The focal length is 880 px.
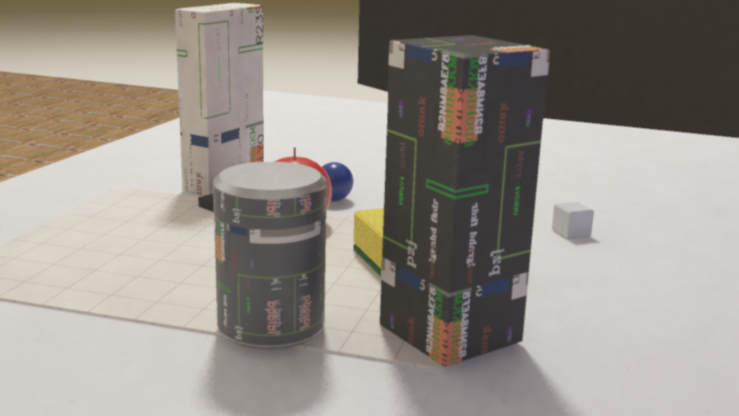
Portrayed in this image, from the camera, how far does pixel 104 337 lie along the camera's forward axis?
0.592m

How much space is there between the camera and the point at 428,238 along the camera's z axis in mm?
553

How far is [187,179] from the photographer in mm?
901

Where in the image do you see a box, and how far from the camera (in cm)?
(219, 91), 87.7 cm

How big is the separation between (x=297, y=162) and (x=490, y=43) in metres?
0.280

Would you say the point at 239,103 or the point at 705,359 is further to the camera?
the point at 239,103

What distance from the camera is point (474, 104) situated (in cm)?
51.3

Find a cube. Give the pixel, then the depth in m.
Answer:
(572, 219), 0.798 m

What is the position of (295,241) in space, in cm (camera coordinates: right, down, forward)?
(-4.7, 2.1, 55.5)

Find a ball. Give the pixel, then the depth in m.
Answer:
(339, 180), 0.868 m

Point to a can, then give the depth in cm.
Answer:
(270, 253), 55.2 cm

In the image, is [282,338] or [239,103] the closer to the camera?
[282,338]

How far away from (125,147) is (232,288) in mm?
560

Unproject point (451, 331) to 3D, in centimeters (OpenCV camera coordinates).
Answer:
(5.2, 7.8, 55.5)

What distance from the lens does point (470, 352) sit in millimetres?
570

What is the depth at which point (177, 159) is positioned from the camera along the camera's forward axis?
102.4 centimetres

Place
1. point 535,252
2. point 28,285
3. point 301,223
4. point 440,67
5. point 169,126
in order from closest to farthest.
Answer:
point 440,67
point 301,223
point 28,285
point 535,252
point 169,126

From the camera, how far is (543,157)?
1085mm

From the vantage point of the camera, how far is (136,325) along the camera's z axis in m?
0.610

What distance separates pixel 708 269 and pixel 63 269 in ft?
1.746

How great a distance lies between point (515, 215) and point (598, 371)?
4.53 inches
